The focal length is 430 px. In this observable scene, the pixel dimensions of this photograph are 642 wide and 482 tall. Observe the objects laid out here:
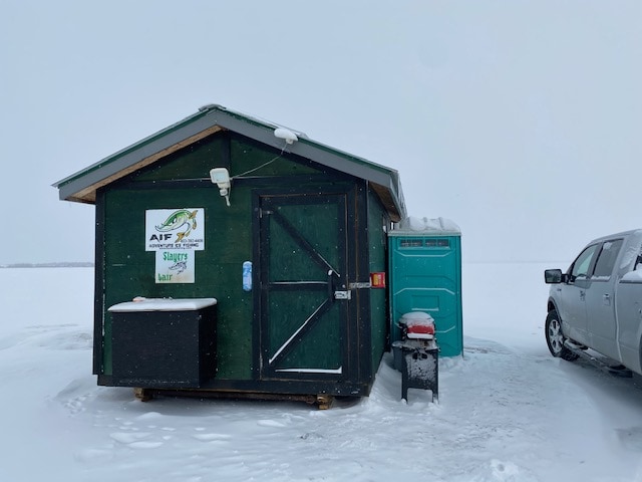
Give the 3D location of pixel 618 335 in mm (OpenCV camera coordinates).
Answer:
(3177, 1012, 4629)

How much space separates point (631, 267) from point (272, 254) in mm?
3937

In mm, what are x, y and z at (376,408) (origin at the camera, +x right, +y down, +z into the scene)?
(606, 1817, 4715)

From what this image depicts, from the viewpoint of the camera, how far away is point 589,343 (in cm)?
561

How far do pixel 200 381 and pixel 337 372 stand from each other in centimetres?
148

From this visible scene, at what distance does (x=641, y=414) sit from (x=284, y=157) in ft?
15.5

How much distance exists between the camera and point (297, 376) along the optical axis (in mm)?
4844

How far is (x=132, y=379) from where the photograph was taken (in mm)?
4645

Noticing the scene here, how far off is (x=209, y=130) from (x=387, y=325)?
14.7ft

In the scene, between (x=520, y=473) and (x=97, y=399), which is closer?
(x=520, y=473)

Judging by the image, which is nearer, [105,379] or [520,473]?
[520,473]

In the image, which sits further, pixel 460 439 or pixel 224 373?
pixel 224 373

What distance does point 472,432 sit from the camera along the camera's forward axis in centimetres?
412

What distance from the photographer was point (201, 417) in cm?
458

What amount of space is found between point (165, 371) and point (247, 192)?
2.16 metres

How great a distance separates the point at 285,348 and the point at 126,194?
107 inches

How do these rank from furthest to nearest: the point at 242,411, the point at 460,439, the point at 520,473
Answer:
1. the point at 242,411
2. the point at 460,439
3. the point at 520,473

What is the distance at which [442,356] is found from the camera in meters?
7.29

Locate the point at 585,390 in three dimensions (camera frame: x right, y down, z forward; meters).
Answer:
(3.29, 1.86, 5.40)

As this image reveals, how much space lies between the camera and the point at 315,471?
3.30m

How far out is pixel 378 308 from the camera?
634cm

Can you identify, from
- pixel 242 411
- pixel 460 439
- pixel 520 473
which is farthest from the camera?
pixel 242 411

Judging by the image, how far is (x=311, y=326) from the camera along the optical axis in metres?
4.89
